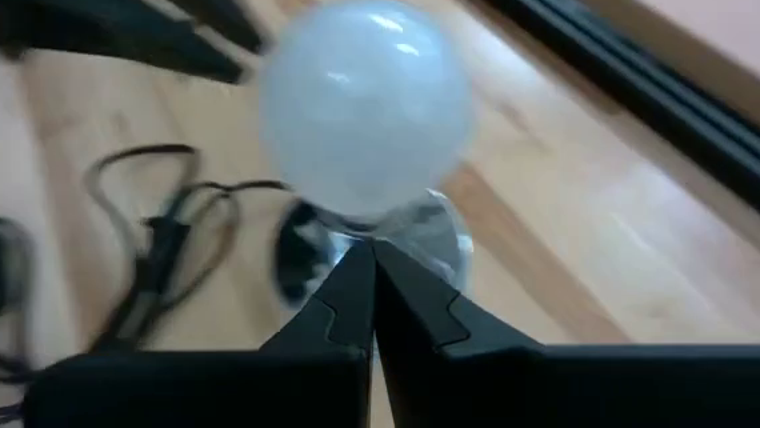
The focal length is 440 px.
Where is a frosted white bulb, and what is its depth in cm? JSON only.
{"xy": [366, 99], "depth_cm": 10.7}
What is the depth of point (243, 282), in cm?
23.0
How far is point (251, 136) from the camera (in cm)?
28.0
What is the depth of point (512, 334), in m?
0.064
